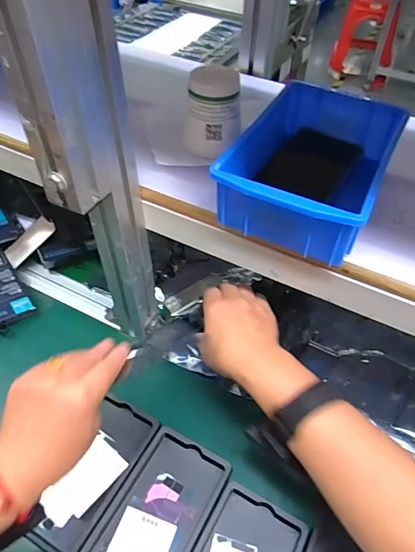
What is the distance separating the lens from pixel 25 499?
1.040 feet

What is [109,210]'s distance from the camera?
411 millimetres

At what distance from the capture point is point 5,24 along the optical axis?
269mm

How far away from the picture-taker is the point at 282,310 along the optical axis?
0.573m

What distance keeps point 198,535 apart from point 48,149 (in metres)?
0.388

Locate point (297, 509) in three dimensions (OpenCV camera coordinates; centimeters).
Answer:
(9.4, 24.5, 44.0)

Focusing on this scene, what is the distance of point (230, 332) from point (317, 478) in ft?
0.489

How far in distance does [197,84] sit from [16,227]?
378mm

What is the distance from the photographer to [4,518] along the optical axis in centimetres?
30.8

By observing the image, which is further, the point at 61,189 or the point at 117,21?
the point at 117,21

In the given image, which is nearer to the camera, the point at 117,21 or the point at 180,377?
the point at 180,377

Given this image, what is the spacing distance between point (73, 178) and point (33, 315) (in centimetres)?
31.8

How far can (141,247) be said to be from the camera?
47.6 centimetres

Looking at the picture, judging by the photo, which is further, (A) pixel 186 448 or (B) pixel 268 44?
(B) pixel 268 44

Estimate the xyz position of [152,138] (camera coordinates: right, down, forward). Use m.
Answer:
(-0.062, -0.157, 0.484)

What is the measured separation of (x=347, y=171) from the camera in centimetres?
43.9

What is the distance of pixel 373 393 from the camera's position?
51.9 cm

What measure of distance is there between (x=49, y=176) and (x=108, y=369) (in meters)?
0.167

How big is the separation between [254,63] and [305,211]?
37.9cm

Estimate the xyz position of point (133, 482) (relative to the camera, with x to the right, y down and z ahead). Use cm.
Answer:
(-7.9, 22.1, 45.4)

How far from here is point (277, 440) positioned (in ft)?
1.286

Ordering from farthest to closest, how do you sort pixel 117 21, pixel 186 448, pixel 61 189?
pixel 117 21, pixel 186 448, pixel 61 189

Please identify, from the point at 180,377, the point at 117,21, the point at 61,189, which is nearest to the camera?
the point at 61,189
